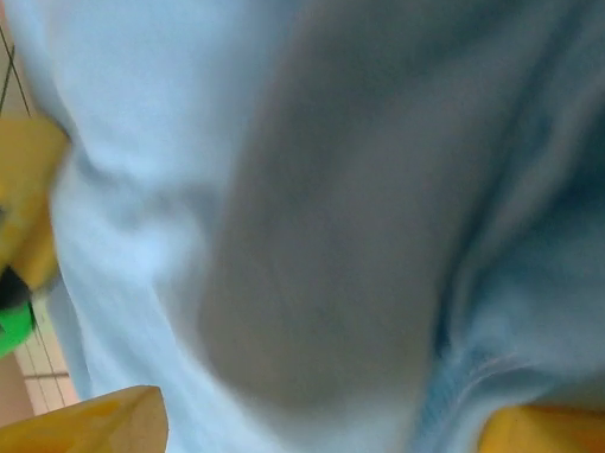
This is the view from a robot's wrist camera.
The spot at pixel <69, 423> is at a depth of 2.9 inches.
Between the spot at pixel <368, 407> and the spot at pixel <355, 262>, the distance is 1.1 inches.
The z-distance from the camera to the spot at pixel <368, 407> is 3.5 inches.
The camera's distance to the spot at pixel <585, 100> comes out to 2.5 inches.
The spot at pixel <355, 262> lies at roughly 3.3 inches from the camera.
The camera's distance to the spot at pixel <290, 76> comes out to 3.2 inches.
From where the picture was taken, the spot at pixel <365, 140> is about 3.1 inches away.
